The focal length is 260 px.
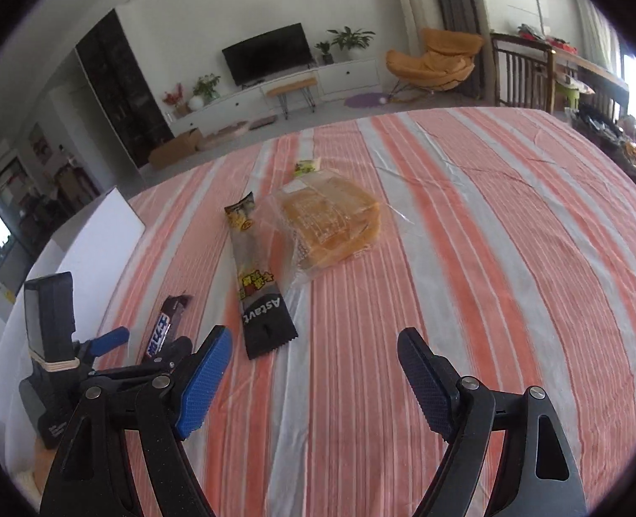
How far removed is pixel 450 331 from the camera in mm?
158

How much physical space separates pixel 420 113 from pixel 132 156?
3.65 meters

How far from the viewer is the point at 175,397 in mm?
62

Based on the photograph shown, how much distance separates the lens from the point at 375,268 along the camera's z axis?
212mm

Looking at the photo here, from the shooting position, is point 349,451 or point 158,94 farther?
point 158,94

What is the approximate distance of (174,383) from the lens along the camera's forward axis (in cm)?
6.7

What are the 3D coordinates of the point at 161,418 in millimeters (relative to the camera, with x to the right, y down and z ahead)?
(-43, 44, 51)

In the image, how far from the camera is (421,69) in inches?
57.43

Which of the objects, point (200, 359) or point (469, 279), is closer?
point (200, 359)

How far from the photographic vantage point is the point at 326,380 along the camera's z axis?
160mm

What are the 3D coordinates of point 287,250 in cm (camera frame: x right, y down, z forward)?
(-3.0, -0.8, 25.3)

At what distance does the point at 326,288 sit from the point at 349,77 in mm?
2656

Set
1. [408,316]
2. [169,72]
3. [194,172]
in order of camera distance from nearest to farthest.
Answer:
[408,316], [194,172], [169,72]

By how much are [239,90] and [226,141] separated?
2.259 ft

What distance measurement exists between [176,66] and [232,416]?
3.30 meters

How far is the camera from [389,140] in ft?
1.17

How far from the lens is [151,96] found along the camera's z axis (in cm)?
210.3

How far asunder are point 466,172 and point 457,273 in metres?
0.16

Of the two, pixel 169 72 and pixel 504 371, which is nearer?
pixel 504 371

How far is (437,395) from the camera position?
0.07m

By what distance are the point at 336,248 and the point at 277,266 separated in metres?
0.07

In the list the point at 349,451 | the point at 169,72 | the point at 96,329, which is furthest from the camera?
the point at 169,72

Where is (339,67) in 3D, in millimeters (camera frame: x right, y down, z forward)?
(224, -1889, 2030)
